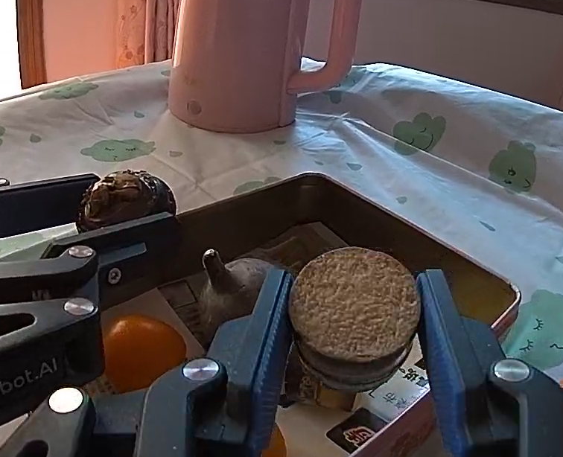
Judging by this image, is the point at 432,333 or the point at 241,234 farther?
the point at 241,234

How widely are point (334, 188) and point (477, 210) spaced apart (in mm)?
128

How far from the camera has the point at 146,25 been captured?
90.4 cm

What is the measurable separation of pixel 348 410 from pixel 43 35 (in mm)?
1071

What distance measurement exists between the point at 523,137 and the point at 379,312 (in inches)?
13.05

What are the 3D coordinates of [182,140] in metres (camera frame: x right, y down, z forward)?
(-0.093, -0.079, 0.411)

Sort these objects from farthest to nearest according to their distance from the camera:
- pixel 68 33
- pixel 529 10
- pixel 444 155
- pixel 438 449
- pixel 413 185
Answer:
pixel 529 10 → pixel 68 33 → pixel 444 155 → pixel 413 185 → pixel 438 449

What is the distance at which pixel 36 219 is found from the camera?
161 millimetres

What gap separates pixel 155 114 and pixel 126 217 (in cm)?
33.2

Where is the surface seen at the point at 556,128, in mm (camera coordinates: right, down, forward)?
(250, -87, 356)

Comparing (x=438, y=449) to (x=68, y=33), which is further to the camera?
(x=68, y=33)

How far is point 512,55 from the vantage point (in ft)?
5.365

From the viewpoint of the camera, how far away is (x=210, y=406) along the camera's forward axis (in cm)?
7.8

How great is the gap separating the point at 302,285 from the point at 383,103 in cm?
36.1

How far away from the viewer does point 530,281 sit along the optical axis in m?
0.256

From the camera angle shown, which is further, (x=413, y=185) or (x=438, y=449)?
(x=413, y=185)

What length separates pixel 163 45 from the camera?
940 mm

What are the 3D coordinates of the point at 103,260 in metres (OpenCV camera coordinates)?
(-0.054, 0.011, 0.131)

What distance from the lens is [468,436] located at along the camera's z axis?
6.6cm

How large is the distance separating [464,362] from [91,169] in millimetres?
346

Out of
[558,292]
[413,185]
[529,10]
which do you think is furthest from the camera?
[529,10]

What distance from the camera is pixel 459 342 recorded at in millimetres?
85

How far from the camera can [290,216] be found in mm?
288
